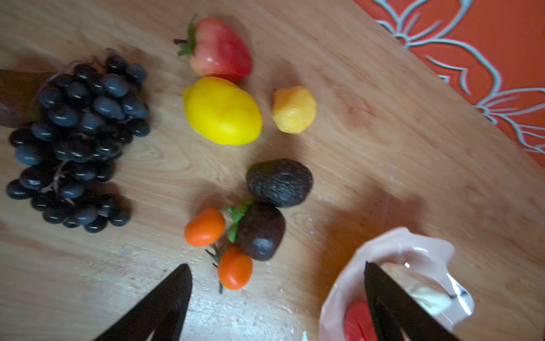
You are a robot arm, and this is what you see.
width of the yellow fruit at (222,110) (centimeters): 6.0
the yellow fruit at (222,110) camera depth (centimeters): 19.1
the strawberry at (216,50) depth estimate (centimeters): 20.1
